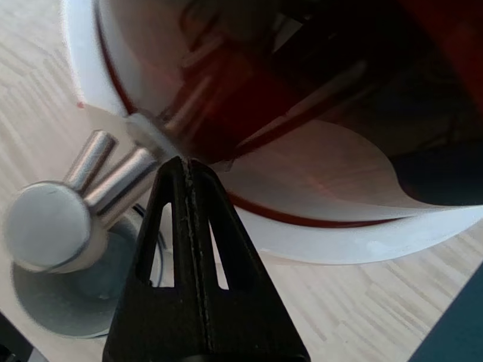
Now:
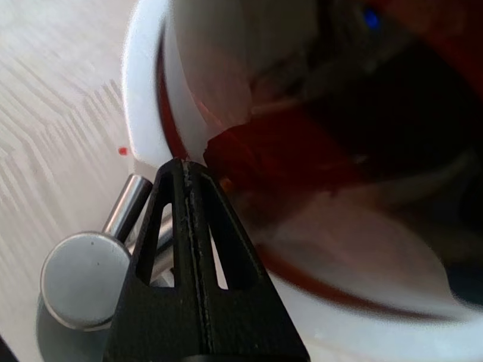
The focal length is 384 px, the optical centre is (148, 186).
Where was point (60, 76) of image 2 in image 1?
[17, 36]
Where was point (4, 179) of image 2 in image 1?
out of view
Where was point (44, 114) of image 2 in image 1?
[5, 76]
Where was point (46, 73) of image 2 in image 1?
[2, 34]
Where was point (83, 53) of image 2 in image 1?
[38, 9]
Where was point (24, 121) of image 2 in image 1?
out of view
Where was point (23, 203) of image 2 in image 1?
out of view
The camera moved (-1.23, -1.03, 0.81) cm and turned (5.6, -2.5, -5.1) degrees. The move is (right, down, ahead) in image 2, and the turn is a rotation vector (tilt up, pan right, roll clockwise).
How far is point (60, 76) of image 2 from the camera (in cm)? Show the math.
In image 1: (17, 36)
Lens distortion: small
Without the rotation = (17, 36) rotated by (-5.6, 2.5, 5.1) degrees = (51, 70)
Disparity in x = 51 − 60 = -9 px, too small to triangulate
Depth ≈ 41.2 cm
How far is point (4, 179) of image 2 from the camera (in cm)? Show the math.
In image 1: out of view, so can't triangulate
Depth ≈ 38.0 cm
